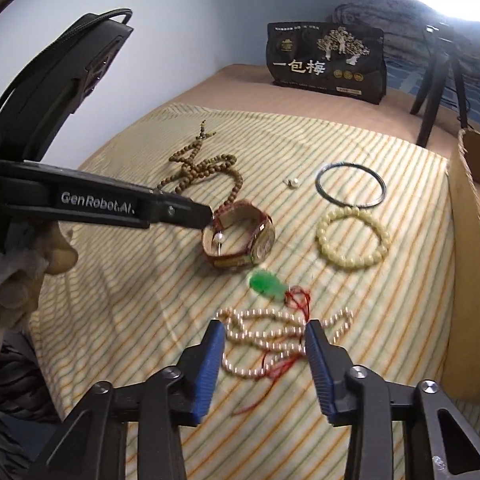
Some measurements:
- What's the minimum gripper opening that fits around the watch @ (x=257, y=249)? A rough figure will do. Reply in plain English.
- Side to side, the width of the watch @ (x=257, y=249) is about 6 cm.
- Straight-line distance, the black bag @ (x=328, y=58) to the watch @ (x=257, y=249)? A rough figure will do. Reply in plain English.
- The real-world distance between the black bag @ (x=328, y=58) and the watch @ (x=257, y=249) is approximately 40 cm.
- i need the depth for the black bag @ (x=328, y=58)
A rough figure will do. Reply in plain English.
- In this image, the depth of the black bag @ (x=328, y=58) is roughly 31 cm.
